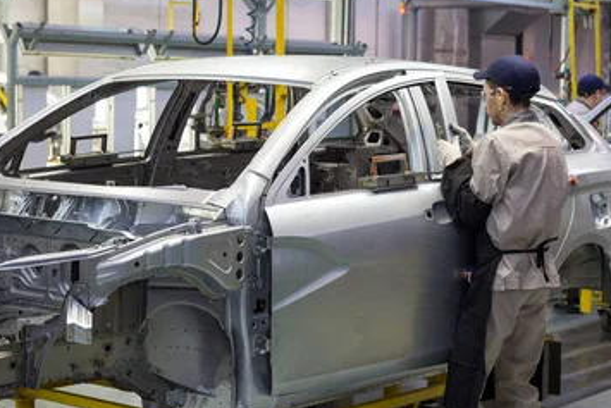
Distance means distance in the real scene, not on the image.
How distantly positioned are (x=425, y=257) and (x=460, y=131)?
61 centimetres

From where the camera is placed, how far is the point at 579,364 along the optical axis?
8113mm

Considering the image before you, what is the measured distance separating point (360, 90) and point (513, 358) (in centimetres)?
128

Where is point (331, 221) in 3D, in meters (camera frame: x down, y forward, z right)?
(0.07, 4.91, 0.10)

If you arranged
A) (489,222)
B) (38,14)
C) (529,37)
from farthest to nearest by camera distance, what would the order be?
1. (529,37)
2. (38,14)
3. (489,222)

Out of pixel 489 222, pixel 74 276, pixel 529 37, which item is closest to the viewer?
pixel 74 276

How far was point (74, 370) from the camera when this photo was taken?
15.2 ft

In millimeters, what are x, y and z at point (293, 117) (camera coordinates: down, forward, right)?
(-334, 5036, -47)

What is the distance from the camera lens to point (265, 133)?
277 inches

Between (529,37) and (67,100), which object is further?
(529,37)

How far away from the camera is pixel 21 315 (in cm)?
494

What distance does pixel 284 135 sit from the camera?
4.94 metres

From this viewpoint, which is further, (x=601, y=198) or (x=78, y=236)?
(x=601, y=198)

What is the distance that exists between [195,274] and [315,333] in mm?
592

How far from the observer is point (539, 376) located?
641cm

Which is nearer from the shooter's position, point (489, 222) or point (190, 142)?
point (489, 222)

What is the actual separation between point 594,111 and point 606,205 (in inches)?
133

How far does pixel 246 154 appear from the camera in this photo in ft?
21.4

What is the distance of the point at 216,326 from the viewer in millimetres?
4783

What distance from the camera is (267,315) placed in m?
4.71

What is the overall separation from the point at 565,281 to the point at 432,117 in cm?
156

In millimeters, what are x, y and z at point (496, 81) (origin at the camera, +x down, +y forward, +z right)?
(-493, 5257, 771)

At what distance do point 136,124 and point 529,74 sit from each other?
7.22 m
